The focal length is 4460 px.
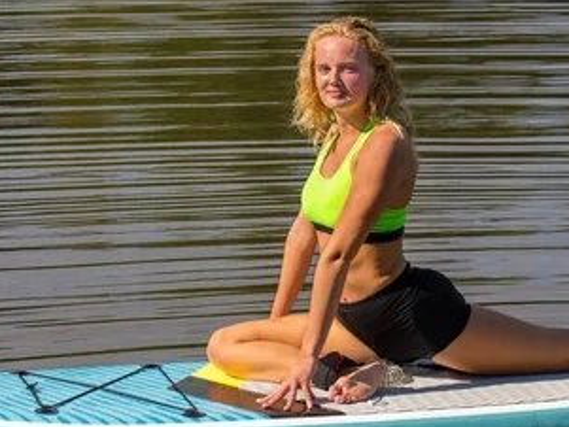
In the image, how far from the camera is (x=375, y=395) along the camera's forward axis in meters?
15.7

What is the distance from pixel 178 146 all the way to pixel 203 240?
16.1 feet

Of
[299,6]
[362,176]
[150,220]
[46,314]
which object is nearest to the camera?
[362,176]

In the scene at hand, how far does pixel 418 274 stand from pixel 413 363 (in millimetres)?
514

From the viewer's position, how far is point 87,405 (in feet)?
51.0

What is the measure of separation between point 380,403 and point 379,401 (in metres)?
0.02

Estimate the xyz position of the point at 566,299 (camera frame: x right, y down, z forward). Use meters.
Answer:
(1.24, 0.38, 19.59)

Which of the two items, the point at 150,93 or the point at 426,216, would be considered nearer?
the point at 426,216

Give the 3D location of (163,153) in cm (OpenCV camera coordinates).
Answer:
(-72, -35, 2642)

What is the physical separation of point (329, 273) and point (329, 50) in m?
0.79

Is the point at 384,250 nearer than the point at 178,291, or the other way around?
the point at 384,250

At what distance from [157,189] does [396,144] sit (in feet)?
30.0

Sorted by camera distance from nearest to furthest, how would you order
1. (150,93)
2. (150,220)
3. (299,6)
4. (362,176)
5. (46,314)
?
(362,176) → (46,314) → (150,220) → (150,93) → (299,6)

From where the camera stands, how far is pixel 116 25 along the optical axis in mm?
37476

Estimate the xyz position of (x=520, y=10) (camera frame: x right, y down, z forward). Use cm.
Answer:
(202, -174, 3817)

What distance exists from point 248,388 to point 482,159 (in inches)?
385

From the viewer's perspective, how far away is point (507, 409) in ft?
50.7

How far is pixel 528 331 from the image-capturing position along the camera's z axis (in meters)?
15.9

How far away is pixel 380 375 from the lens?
51.8 feet

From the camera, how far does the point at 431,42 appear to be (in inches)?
1365

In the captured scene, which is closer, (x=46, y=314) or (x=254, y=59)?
(x=46, y=314)

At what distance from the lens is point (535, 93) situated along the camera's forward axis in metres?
29.9

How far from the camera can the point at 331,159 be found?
15799mm
